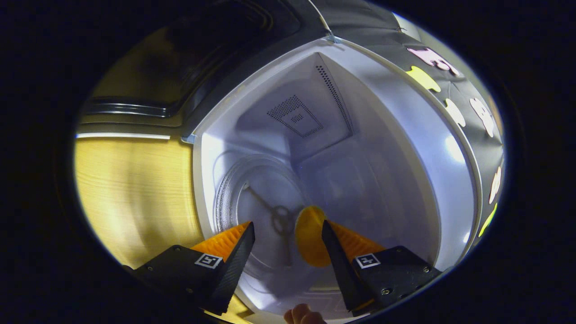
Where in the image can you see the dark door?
[180, 67]

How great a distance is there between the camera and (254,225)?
0.539 ft

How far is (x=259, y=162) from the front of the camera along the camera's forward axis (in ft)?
0.74

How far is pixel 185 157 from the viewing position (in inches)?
6.30

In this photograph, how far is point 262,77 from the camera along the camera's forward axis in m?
0.11

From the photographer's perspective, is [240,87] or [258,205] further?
[258,205]

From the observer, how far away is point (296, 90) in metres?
0.15

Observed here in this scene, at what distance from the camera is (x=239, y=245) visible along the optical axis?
0.10 metres

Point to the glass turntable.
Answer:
[252,193]

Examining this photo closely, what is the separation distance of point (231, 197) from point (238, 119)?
0.11 m

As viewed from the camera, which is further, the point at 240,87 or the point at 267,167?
the point at 267,167

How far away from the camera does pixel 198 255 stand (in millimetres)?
64

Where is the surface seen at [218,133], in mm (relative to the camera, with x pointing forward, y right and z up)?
(162, -89, 45)

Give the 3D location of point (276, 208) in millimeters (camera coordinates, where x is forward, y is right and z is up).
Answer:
(213, -19, -76)

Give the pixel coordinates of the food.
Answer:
[309, 236]

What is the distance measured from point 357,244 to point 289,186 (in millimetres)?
189

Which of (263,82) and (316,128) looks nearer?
(263,82)

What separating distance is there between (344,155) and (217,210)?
0.929ft

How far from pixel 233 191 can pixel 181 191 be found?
6.9 cm

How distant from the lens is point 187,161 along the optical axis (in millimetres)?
162
